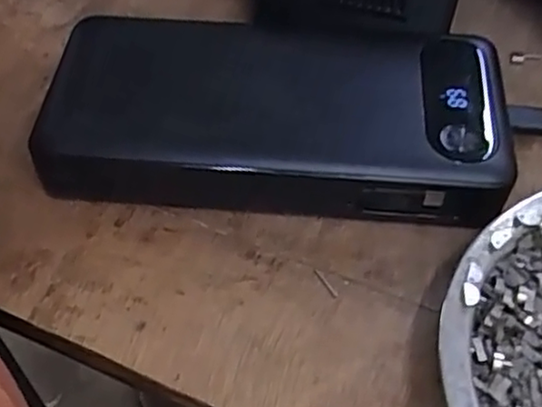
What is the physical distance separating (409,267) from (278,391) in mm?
59

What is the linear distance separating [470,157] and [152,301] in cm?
10.8

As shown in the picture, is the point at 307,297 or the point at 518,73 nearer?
the point at 307,297

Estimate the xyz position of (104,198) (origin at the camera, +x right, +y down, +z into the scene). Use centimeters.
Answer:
(-5.6, -0.2, 22.9)

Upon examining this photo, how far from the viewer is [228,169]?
214 mm

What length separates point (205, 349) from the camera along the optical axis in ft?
0.66

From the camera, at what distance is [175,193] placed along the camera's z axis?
0.22 meters

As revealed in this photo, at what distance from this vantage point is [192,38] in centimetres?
25.4

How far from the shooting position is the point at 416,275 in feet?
0.71

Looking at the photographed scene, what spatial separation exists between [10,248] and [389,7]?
15.6 centimetres

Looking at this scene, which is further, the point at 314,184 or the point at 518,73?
the point at 518,73

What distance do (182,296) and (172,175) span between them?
3.8cm

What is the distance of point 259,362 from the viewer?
197 millimetres

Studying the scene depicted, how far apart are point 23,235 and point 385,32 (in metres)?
0.15

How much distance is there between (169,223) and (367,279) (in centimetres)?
6.7

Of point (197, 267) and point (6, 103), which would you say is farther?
point (6, 103)

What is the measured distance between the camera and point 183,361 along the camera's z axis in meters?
0.20

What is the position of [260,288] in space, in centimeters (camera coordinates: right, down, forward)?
(-0.3, 2.7, 21.3)

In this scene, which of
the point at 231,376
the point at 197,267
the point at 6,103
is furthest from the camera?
the point at 6,103

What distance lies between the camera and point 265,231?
225 mm

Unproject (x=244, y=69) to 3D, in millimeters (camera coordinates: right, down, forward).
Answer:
(-10, -49, 252)

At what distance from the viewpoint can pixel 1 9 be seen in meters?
0.29

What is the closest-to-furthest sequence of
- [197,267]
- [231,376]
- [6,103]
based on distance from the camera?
[231,376] → [197,267] → [6,103]
